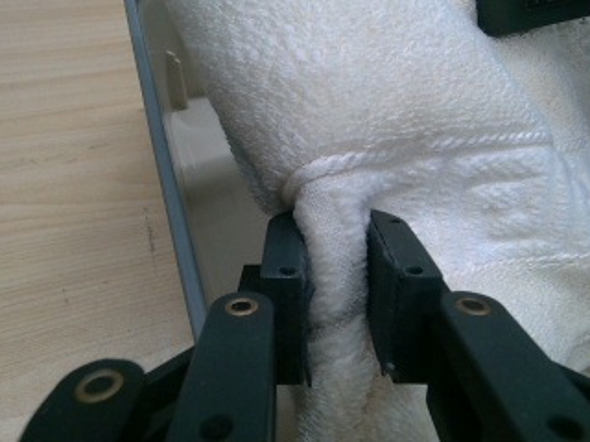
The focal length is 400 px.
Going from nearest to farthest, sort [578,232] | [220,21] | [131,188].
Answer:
[220,21] < [578,232] < [131,188]

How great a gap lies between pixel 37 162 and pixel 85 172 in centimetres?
2.8

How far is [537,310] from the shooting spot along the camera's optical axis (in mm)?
116

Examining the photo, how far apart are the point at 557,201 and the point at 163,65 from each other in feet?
0.69

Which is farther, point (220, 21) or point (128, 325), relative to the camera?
point (128, 325)

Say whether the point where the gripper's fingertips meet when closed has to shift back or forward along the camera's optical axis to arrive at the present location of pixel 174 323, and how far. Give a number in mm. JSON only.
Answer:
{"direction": "forward", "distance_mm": 74}

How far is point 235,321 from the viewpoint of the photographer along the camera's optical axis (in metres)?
0.07

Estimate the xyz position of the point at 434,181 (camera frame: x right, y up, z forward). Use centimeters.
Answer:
(3.8, 1.1, 11.0)

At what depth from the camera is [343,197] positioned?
0.09 m

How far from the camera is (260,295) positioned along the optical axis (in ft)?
0.24

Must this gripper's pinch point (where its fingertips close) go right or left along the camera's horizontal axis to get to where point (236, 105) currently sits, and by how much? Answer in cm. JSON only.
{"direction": "left", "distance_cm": 2.3}

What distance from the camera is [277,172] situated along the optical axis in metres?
0.09

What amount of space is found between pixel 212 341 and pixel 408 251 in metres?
0.04

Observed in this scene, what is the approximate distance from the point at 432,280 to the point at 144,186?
192mm

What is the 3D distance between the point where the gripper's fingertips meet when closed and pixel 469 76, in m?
0.06

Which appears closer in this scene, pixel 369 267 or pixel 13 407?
pixel 369 267

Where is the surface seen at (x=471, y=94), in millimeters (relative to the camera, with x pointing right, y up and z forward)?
(50, 36, 113)

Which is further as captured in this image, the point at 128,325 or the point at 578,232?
the point at 128,325

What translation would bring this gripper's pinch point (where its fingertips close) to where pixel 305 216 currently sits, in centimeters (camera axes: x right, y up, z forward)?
(-0.7, 0.7, -2.2)

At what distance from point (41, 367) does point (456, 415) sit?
171mm

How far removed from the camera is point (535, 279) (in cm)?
12.0

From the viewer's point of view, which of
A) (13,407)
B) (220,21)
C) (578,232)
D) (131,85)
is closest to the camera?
(220,21)

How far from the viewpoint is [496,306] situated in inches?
2.74

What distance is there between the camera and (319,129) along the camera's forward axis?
9.1cm

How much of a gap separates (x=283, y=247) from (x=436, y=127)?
54 millimetres

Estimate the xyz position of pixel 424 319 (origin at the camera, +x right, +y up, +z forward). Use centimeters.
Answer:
(2.5, -1.9, 7.6)

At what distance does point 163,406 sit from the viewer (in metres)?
0.06
